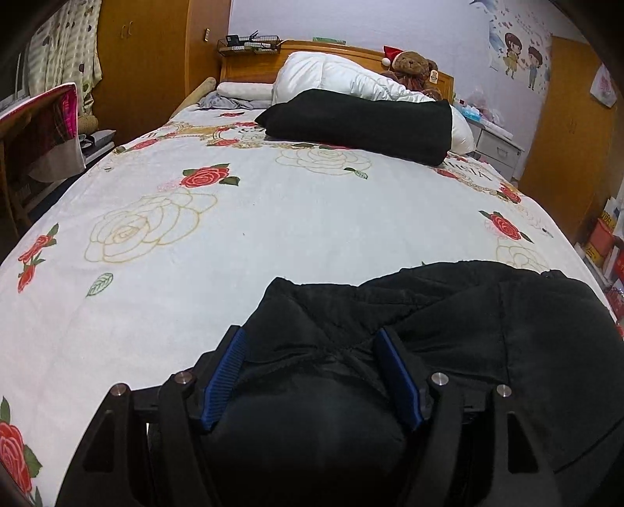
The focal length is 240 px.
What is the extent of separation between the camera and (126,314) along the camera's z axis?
0.156 m

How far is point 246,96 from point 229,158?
2.483ft

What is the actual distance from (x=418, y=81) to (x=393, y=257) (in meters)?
1.276

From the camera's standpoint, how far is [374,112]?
0.501 m

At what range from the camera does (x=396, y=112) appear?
1.654 ft

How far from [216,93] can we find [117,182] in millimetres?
855

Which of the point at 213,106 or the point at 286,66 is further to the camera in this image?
the point at 213,106

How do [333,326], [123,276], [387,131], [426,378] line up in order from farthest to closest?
[387,131], [123,276], [333,326], [426,378]

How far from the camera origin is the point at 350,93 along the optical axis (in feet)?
2.193

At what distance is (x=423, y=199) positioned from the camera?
14.54 inches

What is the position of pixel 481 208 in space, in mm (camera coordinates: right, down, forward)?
(369, -126, 401)

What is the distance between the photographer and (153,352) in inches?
5.44

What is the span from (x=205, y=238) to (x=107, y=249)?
0.429ft

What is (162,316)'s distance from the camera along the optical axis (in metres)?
0.161

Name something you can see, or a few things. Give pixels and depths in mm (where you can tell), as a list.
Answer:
- teddy bear (413, 66)
- large black padded jacket (488, 324)
- folded black garment (363, 125): 507 mm
- white pillows (335, 78): 665 mm

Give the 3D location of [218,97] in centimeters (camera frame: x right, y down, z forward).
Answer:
(-42.6, -81.0, 86.6)

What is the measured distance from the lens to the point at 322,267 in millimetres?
220

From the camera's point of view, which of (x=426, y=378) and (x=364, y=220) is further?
(x=364, y=220)
